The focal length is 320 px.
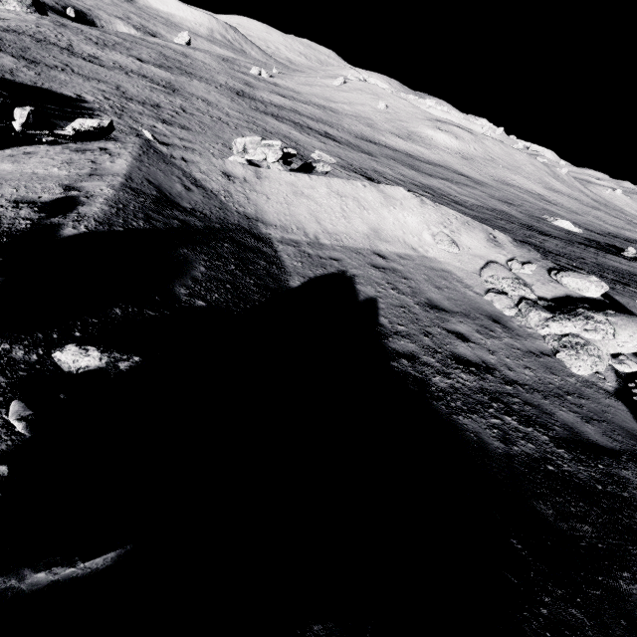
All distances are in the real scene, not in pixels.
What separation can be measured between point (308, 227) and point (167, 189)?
4.14 metres

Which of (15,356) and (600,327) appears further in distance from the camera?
(600,327)

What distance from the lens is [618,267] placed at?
110 ft

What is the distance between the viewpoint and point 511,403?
5.66m

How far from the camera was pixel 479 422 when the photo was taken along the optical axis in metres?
5.01

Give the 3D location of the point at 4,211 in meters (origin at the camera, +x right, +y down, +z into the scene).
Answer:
(-5.67, -1.93, 5.75)

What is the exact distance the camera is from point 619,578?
10.5 ft

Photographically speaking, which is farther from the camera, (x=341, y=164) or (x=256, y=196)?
(x=341, y=164)

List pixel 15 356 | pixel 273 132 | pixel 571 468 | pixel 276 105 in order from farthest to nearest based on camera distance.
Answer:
pixel 276 105 → pixel 273 132 → pixel 571 468 → pixel 15 356

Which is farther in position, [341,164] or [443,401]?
[341,164]

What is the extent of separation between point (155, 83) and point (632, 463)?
6606 cm

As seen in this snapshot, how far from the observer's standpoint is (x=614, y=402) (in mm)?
6508

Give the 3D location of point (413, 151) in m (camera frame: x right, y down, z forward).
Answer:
(23.41, -41.06, 78.44)

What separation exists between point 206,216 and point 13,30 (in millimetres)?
70697

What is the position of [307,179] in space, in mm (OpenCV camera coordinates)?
(-434, -5262, 12070)

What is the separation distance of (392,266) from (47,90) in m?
39.5

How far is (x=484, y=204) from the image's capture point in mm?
52250

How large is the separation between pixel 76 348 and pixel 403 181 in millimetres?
50708

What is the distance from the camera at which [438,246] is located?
466 inches

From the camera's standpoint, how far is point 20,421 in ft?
8.63

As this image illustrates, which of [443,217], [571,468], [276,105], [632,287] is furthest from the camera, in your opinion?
[276,105]

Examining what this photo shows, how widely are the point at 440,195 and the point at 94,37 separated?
80.1 metres

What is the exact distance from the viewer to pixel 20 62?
3459 centimetres
